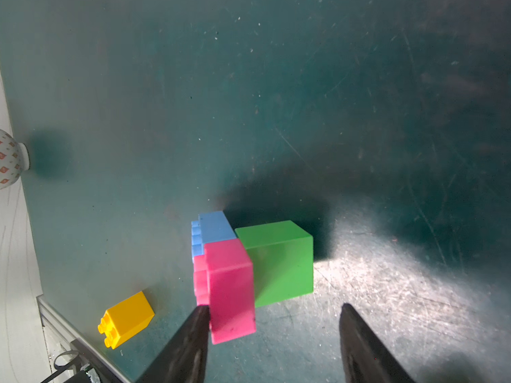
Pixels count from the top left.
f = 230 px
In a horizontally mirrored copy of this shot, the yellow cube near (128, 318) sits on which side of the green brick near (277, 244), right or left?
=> Right
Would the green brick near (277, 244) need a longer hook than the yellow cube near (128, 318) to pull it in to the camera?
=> No
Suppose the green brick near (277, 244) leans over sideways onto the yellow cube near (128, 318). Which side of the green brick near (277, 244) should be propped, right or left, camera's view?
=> Left
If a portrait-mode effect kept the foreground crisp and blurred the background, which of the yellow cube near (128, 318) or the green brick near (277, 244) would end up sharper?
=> The green brick
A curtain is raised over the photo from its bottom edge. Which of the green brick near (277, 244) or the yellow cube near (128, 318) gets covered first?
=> The yellow cube
